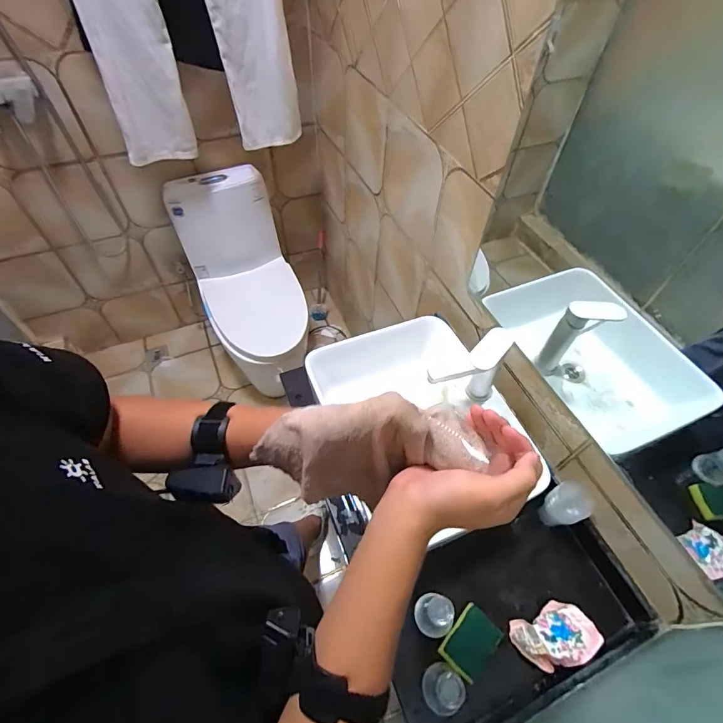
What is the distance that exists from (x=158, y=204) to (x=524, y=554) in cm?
167.7

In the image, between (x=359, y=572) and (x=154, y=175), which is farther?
(x=154, y=175)

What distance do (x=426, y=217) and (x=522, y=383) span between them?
50.3 cm

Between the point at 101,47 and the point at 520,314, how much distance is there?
1252mm

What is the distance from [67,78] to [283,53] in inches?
24.85

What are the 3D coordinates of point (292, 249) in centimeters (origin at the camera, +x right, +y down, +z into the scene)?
(-34.2, -56.0, 199.3)

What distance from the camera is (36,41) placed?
3.515 ft

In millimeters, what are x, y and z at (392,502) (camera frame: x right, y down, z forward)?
(27, 124, 352)

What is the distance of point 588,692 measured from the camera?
60.8 cm

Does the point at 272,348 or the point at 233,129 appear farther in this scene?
the point at 272,348

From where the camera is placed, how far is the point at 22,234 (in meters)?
1.406

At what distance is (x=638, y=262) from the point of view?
6.983 feet

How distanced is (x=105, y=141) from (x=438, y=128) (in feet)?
3.677

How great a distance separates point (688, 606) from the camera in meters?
0.645

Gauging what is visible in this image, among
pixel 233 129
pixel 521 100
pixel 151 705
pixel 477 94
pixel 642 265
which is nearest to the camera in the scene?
pixel 151 705

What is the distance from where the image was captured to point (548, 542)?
2.794ft

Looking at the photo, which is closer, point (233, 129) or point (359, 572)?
point (359, 572)

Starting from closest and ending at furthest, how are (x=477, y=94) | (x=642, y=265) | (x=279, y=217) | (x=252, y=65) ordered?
(x=477, y=94), (x=252, y=65), (x=279, y=217), (x=642, y=265)

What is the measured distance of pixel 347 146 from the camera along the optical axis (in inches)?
55.48

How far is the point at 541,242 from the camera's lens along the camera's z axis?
251.3 centimetres

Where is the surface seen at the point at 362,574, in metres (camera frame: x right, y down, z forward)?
(0.001, 0.185, 0.347)

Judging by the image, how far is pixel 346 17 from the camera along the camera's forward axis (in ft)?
3.690

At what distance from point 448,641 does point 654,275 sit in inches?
83.06
